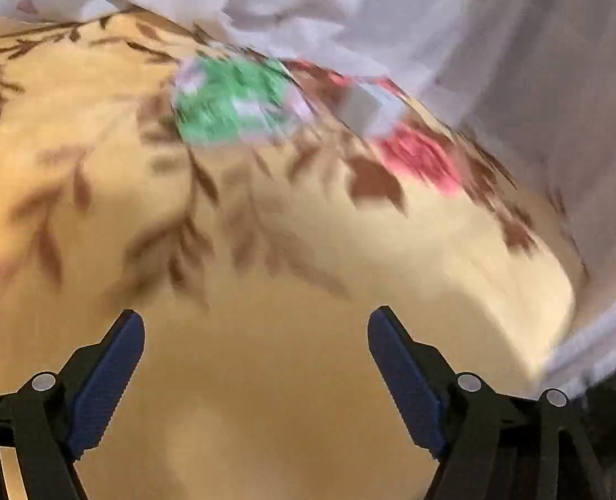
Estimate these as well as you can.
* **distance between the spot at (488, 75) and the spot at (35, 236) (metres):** 0.865
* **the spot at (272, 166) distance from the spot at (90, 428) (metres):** 0.285
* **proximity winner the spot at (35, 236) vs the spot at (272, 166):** spot at (35, 236)
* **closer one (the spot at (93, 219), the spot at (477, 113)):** spot at (93, 219)
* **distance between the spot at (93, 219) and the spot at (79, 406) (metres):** 0.171
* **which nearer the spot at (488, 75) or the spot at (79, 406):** spot at (79, 406)
